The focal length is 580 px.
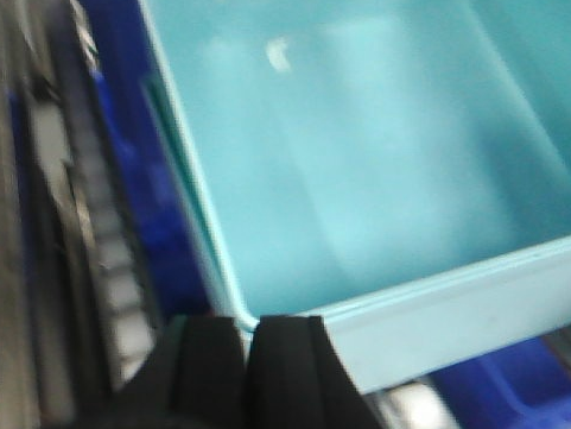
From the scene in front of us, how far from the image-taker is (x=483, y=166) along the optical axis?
0.433 metres

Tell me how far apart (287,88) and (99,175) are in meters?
0.166

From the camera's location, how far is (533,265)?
292mm

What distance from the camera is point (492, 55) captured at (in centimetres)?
47.9

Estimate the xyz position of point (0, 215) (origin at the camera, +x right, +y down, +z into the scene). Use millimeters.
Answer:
(-213, 1, 424)

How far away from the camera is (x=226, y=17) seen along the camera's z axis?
1.385ft

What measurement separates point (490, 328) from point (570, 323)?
7.3 centimetres

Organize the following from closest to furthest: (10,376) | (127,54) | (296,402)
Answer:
1. (296,402)
2. (10,376)
3. (127,54)

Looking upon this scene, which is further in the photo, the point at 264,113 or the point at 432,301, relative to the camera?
the point at 264,113

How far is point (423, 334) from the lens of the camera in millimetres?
310

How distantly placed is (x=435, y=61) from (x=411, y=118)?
61 millimetres

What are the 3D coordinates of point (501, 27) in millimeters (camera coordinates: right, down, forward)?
(170, -148, 477)

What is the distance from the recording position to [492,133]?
1.464ft

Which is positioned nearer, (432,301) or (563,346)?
(432,301)

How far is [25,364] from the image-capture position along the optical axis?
36.2 cm

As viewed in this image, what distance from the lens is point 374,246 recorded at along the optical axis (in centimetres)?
39.5

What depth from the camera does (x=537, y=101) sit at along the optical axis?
460 millimetres

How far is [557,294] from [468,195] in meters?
0.102

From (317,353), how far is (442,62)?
41.4cm

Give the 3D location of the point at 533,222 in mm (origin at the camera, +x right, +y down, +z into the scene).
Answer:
(170, 5, 423)

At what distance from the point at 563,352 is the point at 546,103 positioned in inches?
7.06

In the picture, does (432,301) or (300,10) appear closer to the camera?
(432,301)

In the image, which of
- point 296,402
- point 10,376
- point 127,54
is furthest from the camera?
point 127,54
